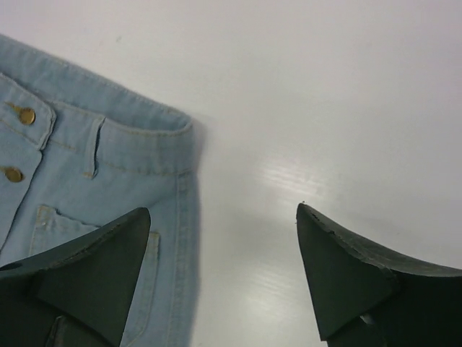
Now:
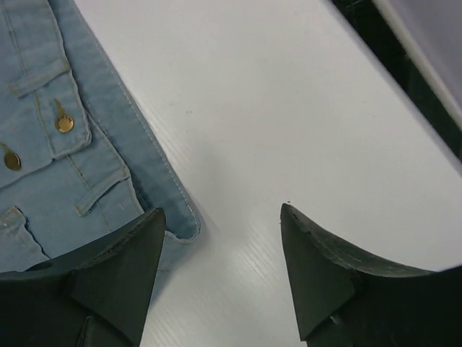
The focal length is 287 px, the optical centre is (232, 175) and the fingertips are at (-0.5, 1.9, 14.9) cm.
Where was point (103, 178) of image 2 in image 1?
[87, 135]
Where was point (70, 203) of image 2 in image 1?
[78, 174]
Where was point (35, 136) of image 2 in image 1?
[15, 143]
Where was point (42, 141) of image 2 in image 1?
[22, 143]
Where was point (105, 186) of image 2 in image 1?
[93, 139]
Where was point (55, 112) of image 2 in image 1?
[13, 112]
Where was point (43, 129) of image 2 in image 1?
[15, 132]
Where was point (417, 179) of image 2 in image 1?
out of view
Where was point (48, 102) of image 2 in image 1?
[3, 108]
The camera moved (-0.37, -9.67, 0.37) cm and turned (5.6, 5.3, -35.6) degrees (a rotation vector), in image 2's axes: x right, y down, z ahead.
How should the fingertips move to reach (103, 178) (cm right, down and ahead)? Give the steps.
Same point in image 1: (87, 135)
Lens distortion: small
With the camera's turn undone = (87, 135) rotated by (-5.6, -5.3, 35.6) degrees = (102, 74)
Disparity in y = 74 - 178 = -104 px
Pixels from centre = 74 - 175 = -101 px
Depth = (focal length * move down - pixels from centre * move ahead) / disparity = (287 * (-9.67) - (-101) * 0.37) / (-104) = (-2775.29 - (-37.37)) / (-104) = -2737.92 / (-104) = 26.3 cm
Right of the camera = (x - centre x) * depth / focal length = (103 - 232) * 26.3 / 287 = -11.8 cm
Down from the camera = (y - centre y) * depth / focal length = (178 - 175) * 26.3 / 287 = 0.3 cm
Offset = (right, down, depth) - fingertips = (-11.8, 0.3, 26.3) - (-0.5, 1.9, 14.9) = (-11.3, -1.6, 11.4) cm
Is that point where the fingertips would close? no
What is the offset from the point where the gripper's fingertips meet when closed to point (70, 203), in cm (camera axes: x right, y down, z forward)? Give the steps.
Same point in image 1: (78, 174)
Lens distortion: small
With the camera's turn undone = (78, 174) rotated by (-5.6, -5.3, 35.6) degrees = (68, 99)
Disparity in y = 99 - 203 = -104 px
Pixels from centre = 99 - 175 = -76 px
Depth = (focal length * move down - pixels from centre * move ahead) / disparity = (287 * (-9.67) - (-76) * 0.37) / (-104) = (-2775.29 - (-28.12)) / (-104) = -2747.17 / (-104) = 26.4 cm
Right of the camera: about -15.1 cm
Down from the camera: about 2.6 cm
Offset = (right, down, depth) - fingertips = (-15.1, 2.6, 26.4) - (-0.5, 1.9, 14.9) = (-14.6, 0.7, 11.5) cm
Is that point where the fingertips would close? no
